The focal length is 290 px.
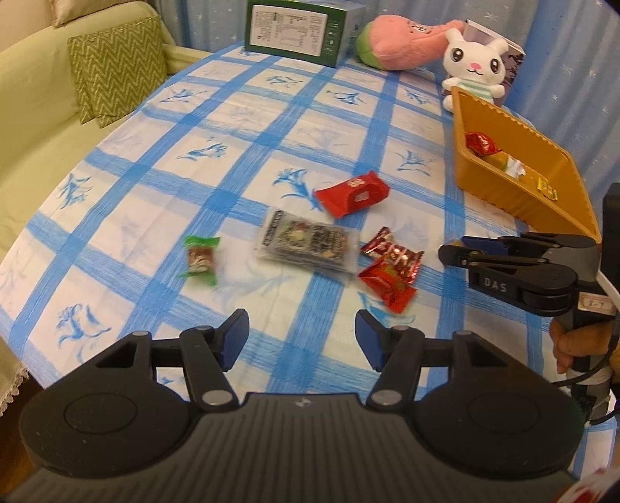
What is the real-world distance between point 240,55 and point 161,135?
306 millimetres

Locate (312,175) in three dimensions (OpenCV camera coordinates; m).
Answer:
(0.011, -0.075, 0.306)

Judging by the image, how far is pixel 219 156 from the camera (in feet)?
1.007

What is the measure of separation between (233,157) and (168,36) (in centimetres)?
122.8

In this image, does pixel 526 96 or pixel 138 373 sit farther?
pixel 526 96

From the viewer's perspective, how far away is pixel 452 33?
1.287 feet

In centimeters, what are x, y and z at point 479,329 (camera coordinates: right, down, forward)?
(16.4, 7.9, 22.4)

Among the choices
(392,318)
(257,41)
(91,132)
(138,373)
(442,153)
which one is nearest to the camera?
(138,373)

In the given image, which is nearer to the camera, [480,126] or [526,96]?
[480,126]

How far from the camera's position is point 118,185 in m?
0.267

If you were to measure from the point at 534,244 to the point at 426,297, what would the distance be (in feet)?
0.376

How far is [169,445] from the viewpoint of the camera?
4.2cm

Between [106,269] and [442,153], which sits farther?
[442,153]

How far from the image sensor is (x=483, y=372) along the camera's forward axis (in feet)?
0.202

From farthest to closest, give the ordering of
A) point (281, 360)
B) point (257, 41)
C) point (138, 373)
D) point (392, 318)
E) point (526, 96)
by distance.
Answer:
point (526, 96) > point (257, 41) > point (392, 318) > point (281, 360) > point (138, 373)

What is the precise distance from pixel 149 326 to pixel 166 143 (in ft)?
0.743

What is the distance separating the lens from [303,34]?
1.480 feet

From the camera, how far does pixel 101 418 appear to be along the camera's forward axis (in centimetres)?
4.4

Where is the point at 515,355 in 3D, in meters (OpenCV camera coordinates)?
(0.207, 0.107, 0.210)

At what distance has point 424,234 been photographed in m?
0.280

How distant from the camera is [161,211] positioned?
25.6 cm

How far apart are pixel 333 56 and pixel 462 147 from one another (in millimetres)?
348

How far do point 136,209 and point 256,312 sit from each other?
0.161m
